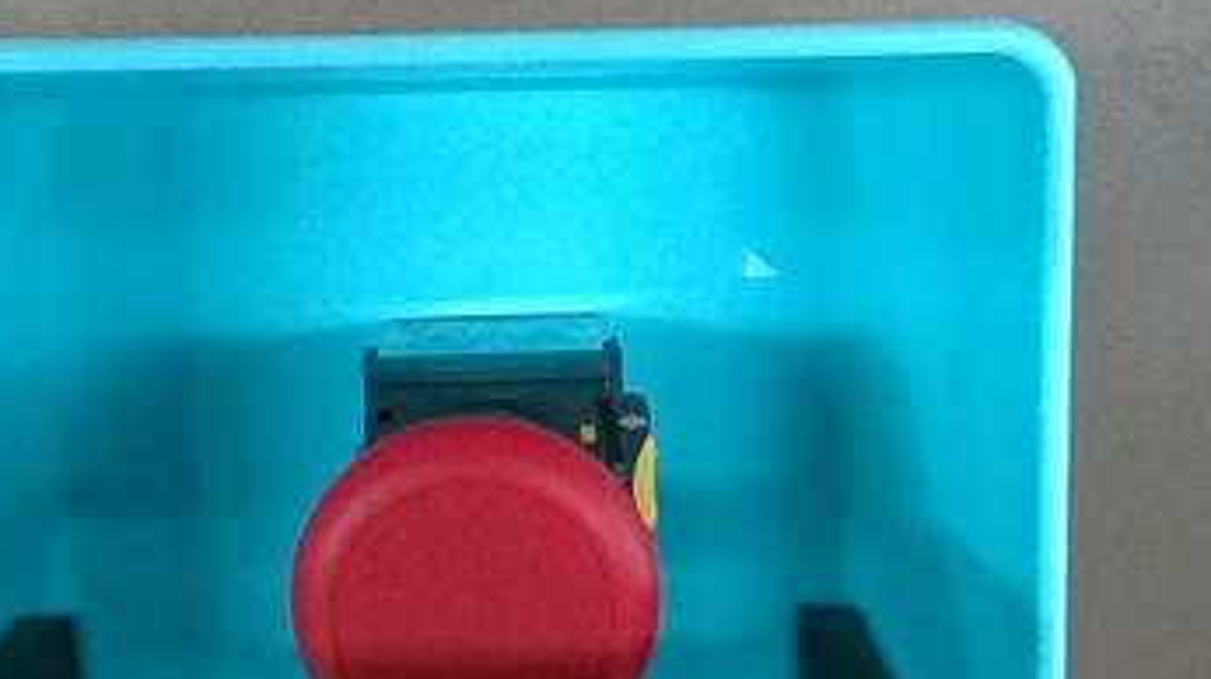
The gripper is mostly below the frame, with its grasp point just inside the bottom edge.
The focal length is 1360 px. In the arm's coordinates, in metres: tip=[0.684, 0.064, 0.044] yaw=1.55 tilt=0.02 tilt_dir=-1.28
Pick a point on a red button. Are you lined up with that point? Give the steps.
Red button: pixel (474, 572)
Going straight down, the gripper lands at: (443, 653)
Error right in the image ≈ 0.005 m
Error up in the image ≈ 0.016 m
Image right, in the arm's axes = (cos(yaw), sin(yaw)) = (cos(1.55), sin(1.55)) = (0.021, 1.000)
Image up, in the arm's axes = (-sin(yaw), cos(yaw)) = (-1.000, 0.021)
Move = error right * image right + error up * image up = 0.005 * (0.021, 1.000) + 0.016 * (-1.000, 0.021) = (-0.016, 0.005) m
Target = tip + move = (0.684, 0.064) + (-0.016, 0.005) = (0.668, 0.069) m
Distance to move = sqrt((-0.016)^2 + 0.005^2) = 0.017 m
Lined up (within 0.02 m)? 0.017 < 0.02, so yes
